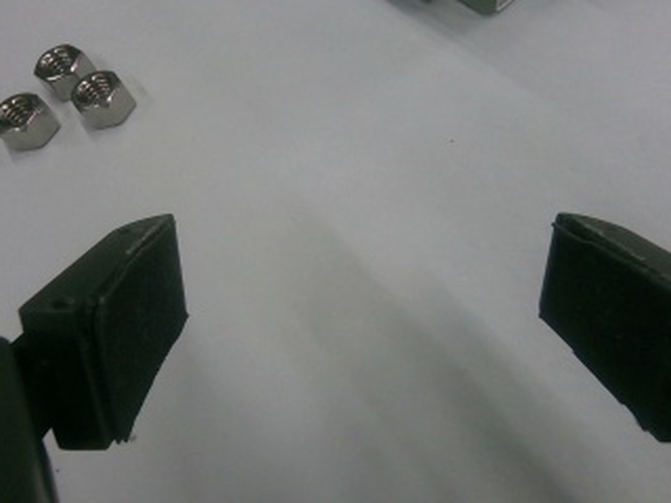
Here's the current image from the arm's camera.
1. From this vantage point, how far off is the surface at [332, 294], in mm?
142 mm
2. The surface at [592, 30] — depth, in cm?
17.6 cm
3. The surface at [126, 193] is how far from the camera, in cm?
17.2 cm
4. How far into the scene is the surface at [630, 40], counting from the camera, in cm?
17.1 cm
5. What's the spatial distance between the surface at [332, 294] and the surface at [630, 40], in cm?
14.8 cm
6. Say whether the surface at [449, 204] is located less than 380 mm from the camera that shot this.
yes
